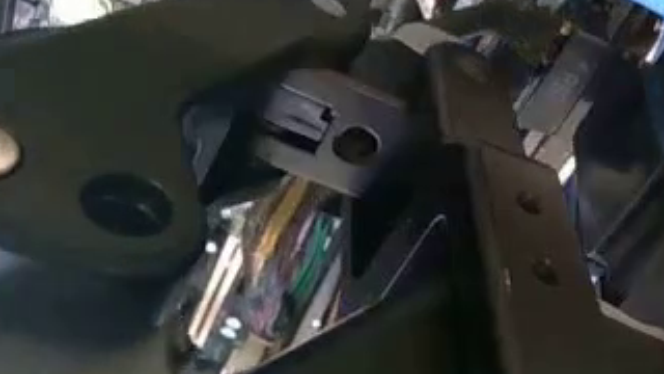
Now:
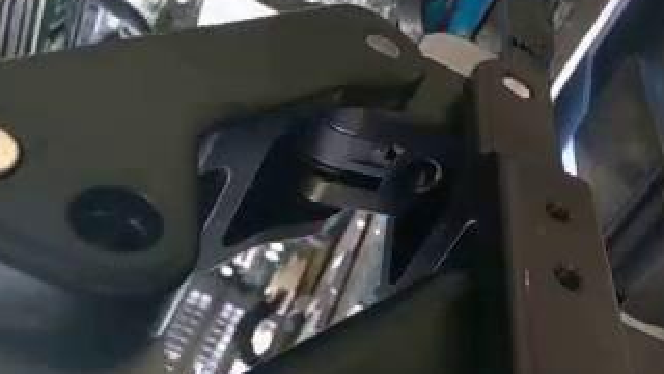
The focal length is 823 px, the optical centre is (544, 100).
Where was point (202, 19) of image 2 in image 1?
hidden
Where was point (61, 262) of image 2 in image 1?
on the gripper
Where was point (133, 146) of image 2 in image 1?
on the gripper
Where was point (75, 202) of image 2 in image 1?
on the gripper
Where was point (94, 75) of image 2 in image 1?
on the gripper
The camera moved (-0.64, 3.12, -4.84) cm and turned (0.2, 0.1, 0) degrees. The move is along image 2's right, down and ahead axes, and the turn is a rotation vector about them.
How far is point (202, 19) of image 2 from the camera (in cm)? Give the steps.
Match in image 1: hidden, so can't triangulate
Depth by eye ≈ 37.1 cm
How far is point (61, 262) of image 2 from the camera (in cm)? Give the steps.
Match in image 1: it moves with the camera, so can't triangulate
Depth by eye ≈ 6.2 cm
